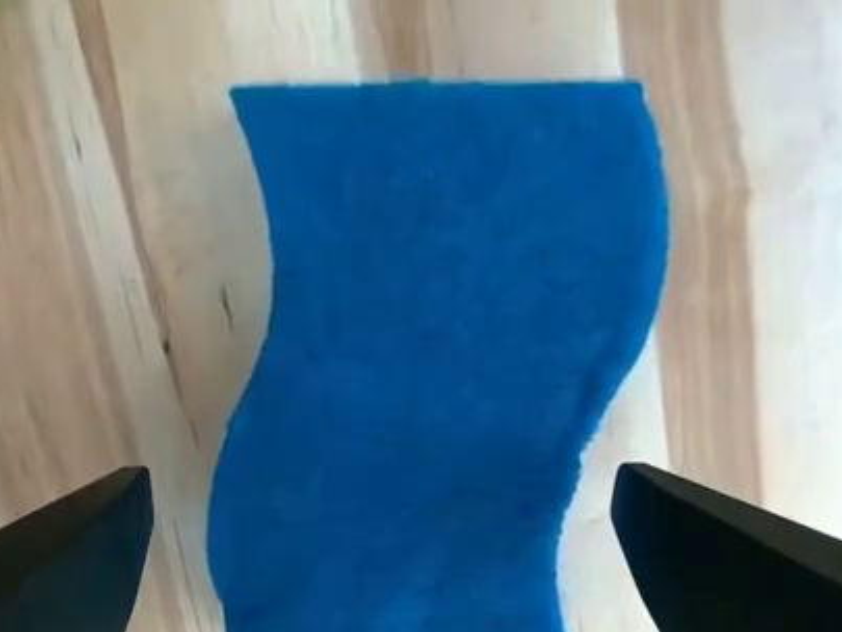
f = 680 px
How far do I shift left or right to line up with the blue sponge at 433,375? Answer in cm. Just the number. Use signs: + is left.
-0.6

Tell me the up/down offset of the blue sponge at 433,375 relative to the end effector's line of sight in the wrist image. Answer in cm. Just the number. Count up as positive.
1.7

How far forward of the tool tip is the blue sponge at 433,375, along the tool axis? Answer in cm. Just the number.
0.8

